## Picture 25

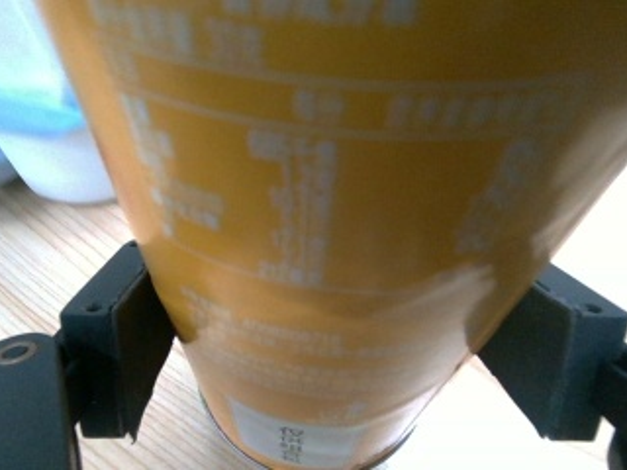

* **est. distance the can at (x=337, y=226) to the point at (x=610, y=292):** 19.7 cm
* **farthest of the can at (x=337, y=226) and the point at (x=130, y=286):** The point at (x=130, y=286)
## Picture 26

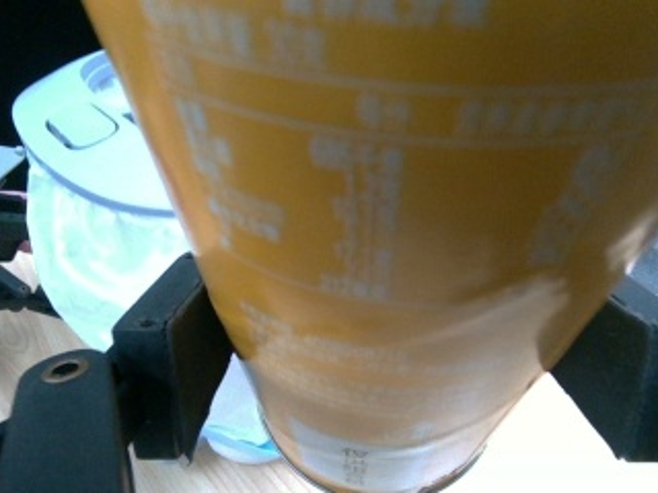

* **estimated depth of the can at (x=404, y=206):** 4.0 cm
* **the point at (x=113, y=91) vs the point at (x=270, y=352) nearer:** The point at (x=270, y=352)
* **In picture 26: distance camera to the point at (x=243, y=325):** 6.6 cm
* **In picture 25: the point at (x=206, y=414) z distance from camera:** 14.9 cm
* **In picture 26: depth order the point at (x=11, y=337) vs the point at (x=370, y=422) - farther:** The point at (x=11, y=337)
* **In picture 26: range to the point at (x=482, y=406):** 7.0 cm
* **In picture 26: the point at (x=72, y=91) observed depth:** 21.6 cm
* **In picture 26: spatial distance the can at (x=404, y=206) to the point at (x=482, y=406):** 4.5 cm
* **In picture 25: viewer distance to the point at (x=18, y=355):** 6.0 cm
